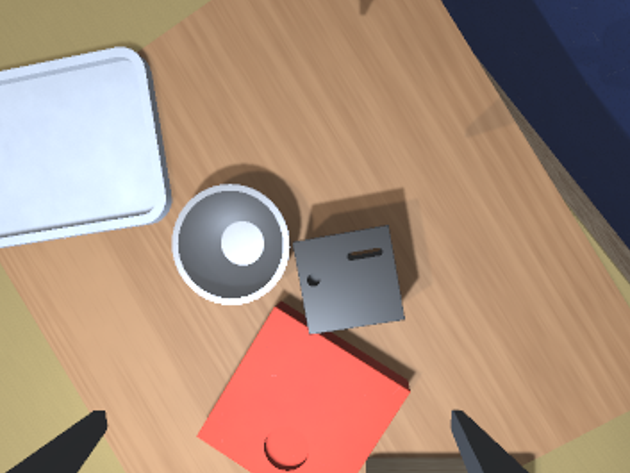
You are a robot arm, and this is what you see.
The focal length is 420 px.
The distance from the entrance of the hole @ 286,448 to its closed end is 7 millimeters.
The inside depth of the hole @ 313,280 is 8 millimeters.
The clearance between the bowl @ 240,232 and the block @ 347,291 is 6 millimeters.
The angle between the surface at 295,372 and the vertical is 90°.
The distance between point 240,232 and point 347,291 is 116 millimeters.
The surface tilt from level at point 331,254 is 0°.
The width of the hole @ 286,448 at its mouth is 37 millimeters.
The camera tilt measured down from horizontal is 83°.
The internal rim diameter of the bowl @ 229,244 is 84 millimeters.
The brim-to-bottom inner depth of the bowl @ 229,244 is 33 millimeters.
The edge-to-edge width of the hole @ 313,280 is 10 millimeters.
